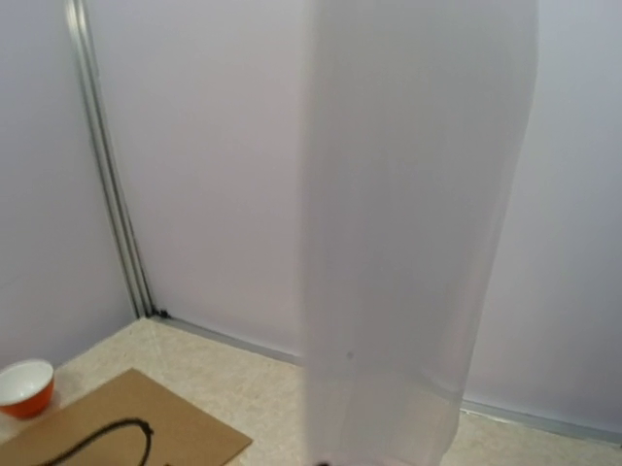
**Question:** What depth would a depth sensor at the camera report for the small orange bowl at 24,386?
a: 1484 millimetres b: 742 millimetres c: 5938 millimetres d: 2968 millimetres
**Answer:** b

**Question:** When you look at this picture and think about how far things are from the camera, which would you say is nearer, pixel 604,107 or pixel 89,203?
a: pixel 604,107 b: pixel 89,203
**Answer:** a

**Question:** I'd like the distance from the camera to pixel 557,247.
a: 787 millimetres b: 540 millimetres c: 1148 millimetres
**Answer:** b

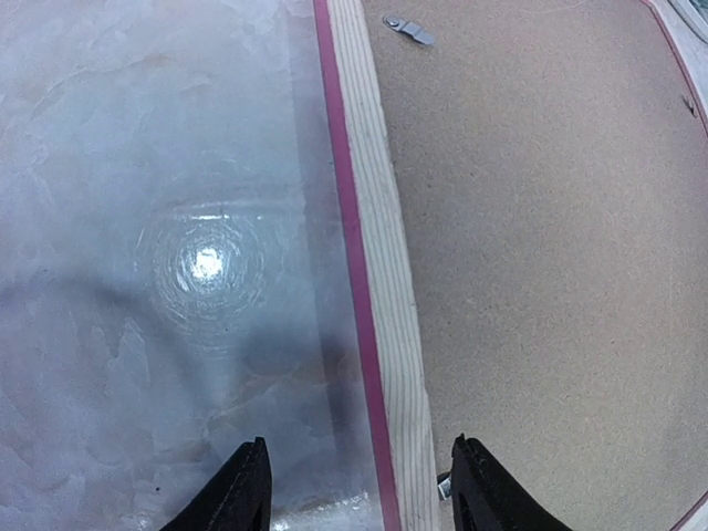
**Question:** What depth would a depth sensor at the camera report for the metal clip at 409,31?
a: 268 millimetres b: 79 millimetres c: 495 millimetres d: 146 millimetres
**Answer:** d

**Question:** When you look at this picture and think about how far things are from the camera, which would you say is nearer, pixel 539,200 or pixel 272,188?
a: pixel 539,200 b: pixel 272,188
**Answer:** b

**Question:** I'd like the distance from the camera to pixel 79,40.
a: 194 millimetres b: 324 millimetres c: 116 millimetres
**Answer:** c

